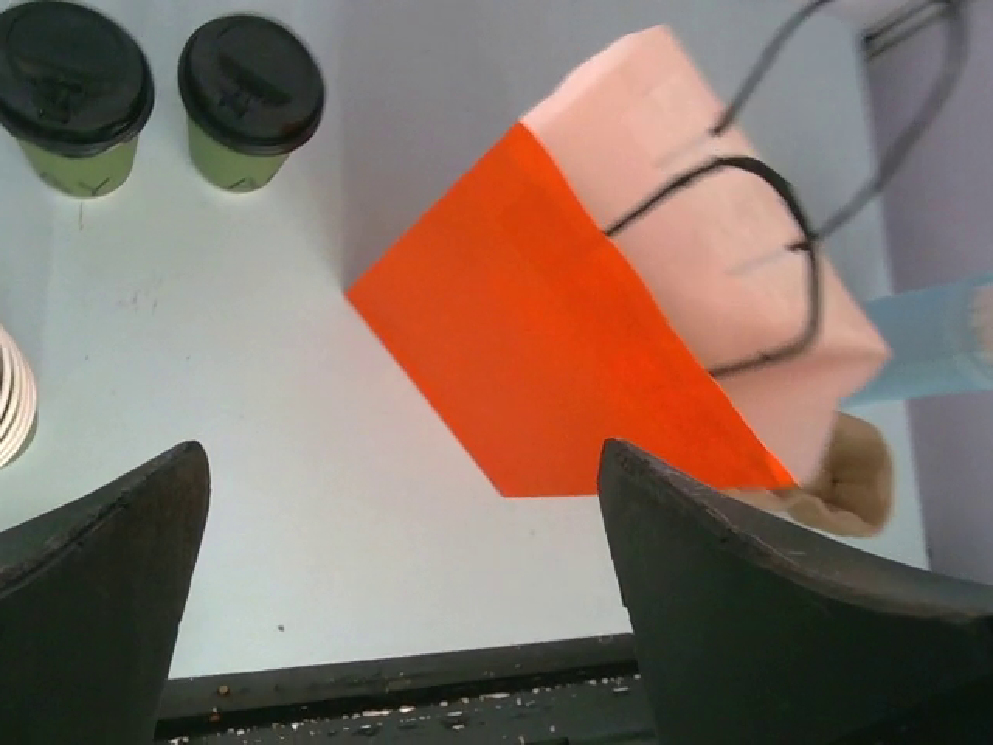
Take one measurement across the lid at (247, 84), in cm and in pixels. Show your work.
Real size: about 8.5 cm
Edges: (180, 84), (323, 84)
Size in the image = 323 - 180 = 143 px
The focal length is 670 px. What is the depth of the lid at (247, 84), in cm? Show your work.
Distance from the camera = focal length * real size / size in the image = 670 * 8.5 / 143 = 39.8 cm
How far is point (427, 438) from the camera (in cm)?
53.1
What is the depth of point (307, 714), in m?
0.466
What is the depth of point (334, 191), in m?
0.535
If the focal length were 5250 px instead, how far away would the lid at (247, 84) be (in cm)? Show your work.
Distance from the camera = focal length * real size / size in the image = 5250 * 8.5 / 143 = 312.1 cm
